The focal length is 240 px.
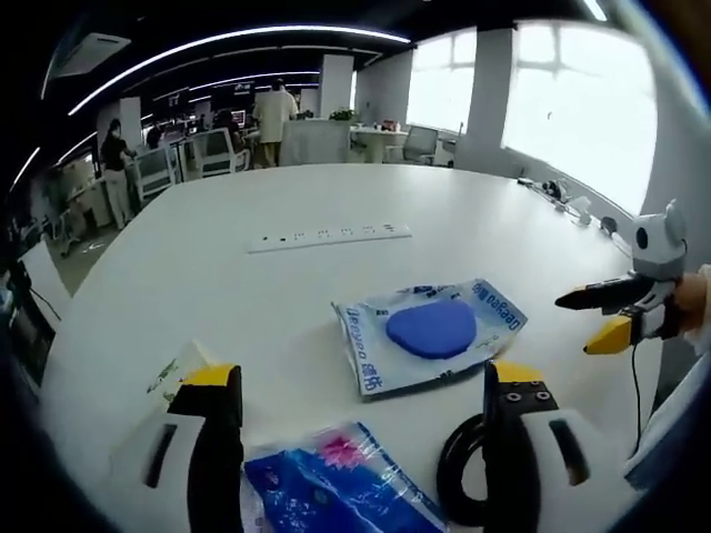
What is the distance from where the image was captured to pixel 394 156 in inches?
114.61

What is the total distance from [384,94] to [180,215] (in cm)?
539.1

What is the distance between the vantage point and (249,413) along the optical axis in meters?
0.157

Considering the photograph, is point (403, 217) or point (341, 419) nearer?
point (341, 419)

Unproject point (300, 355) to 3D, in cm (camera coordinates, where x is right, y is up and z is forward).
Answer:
(-6.2, -9.1, 21.5)

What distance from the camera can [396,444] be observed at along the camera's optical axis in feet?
0.490

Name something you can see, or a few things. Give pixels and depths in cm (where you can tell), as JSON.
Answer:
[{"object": "large white table", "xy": [222, 278], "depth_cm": 29.6}, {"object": "coiled black cable", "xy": [458, 491]}, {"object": "white power strip", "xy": [329, 235], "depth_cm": 40.7}, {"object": "pink flower", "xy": [340, 449], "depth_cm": 13.8}]

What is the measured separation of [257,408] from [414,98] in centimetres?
464.4

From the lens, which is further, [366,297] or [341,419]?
[366,297]

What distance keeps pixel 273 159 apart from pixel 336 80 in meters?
3.776

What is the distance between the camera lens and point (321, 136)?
1374 mm

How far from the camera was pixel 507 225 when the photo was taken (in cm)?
52.8

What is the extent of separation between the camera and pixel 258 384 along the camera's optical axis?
182 mm

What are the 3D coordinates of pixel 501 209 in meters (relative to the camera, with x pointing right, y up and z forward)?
(0.439, 0.174, 0.637)

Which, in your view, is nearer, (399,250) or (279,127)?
(399,250)

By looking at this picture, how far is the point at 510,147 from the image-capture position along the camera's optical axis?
202.2 centimetres

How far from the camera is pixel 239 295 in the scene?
0.272 meters

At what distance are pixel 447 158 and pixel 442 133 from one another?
56.9cm
